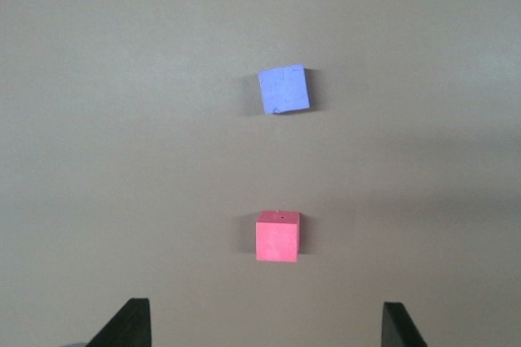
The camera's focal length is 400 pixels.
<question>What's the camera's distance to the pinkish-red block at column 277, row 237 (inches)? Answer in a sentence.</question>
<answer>The pinkish-red block at column 277, row 237 lies at roughly 22.7 in from the camera.</answer>
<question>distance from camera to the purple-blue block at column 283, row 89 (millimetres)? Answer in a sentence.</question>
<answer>Relative to the camera, the purple-blue block at column 283, row 89 sits at a depth of 533 mm.</answer>
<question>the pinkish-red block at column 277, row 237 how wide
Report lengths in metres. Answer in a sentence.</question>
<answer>Width-wise, the pinkish-red block at column 277, row 237 comes in at 0.066 m.</answer>
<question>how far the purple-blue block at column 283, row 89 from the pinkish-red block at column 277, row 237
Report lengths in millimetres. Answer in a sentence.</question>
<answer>The estimated distance from the pinkish-red block at column 277, row 237 to the purple-blue block at column 283, row 89 is 212 mm.</answer>
